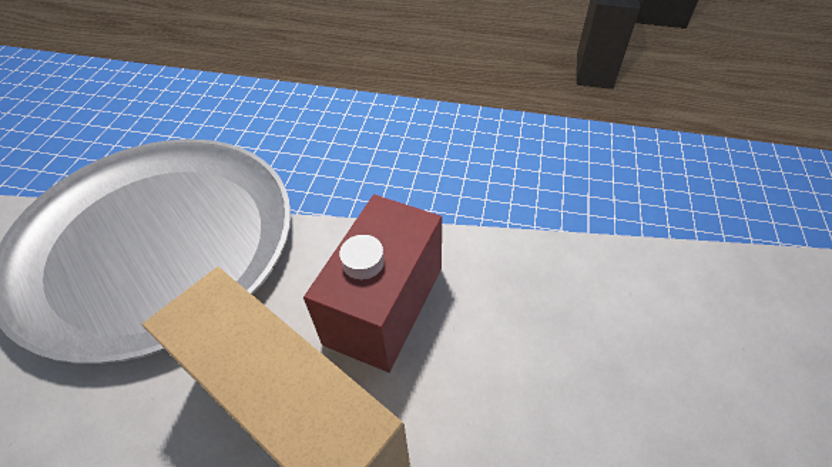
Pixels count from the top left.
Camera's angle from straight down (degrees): 38
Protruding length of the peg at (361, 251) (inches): 0.4
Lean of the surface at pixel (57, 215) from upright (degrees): 68
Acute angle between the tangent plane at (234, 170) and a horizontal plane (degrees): 21
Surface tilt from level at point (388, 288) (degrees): 0
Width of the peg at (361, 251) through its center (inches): 0.9
